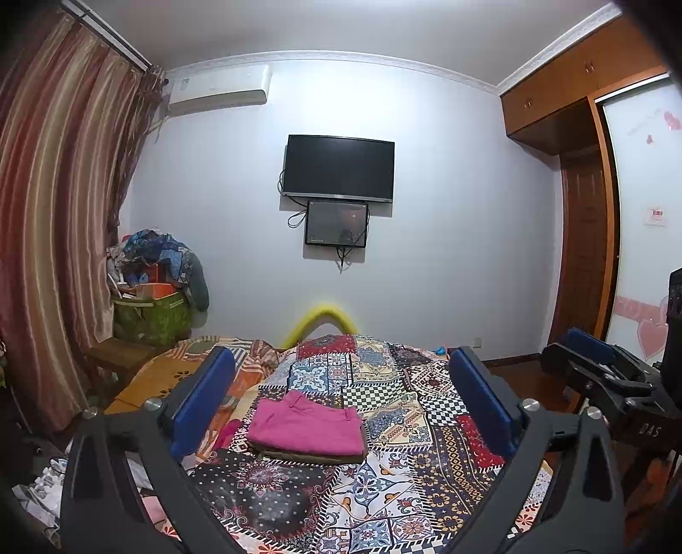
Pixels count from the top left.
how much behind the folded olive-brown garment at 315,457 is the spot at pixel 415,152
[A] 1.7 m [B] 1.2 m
B
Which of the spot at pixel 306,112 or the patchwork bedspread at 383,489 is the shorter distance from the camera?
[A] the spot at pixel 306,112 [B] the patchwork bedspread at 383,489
B
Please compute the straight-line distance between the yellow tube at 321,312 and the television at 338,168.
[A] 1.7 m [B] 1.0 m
B
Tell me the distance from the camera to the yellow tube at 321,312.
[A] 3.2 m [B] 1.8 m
B
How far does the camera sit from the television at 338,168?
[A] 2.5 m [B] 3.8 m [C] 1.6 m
C
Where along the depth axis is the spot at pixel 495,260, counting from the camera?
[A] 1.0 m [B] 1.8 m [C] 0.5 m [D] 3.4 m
B
